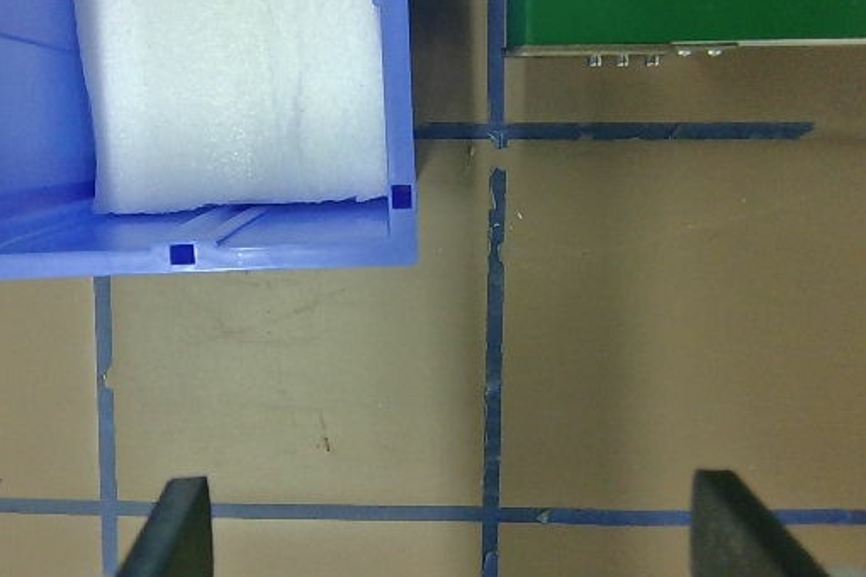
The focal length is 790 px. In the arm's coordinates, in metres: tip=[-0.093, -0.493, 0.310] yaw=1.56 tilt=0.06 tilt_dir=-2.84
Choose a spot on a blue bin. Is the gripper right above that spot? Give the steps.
Blue bin: pixel (11, 80)
Going straight down, the gripper lands at: (417, 273)
Gap right in the image ~ -0.188 m
Gap up in the image ~ 0.110 m
Image right, in the arm's axes = (cos(yaw), sin(yaw)) = (cos(1.56), sin(1.56)) = (0.011, 1.000)
Image up, in the arm's axes = (-sin(yaw), cos(yaw)) = (-1.000, 0.011)
Move = gap right * image right + gap up * image up = -0.188 * (0.011, 1.000) + 0.110 * (-1.000, 0.011) = (-0.112, -0.187) m
New position = tip + move = (-0.093, -0.493) + (-0.112, -0.187) = (-0.205, -0.680) m
Distance to move = sqrt((-0.112)**2 + (-0.187)**2) = 0.218 m
Lined up (within 0.02 m)? 0.218 >= 0.02, so no
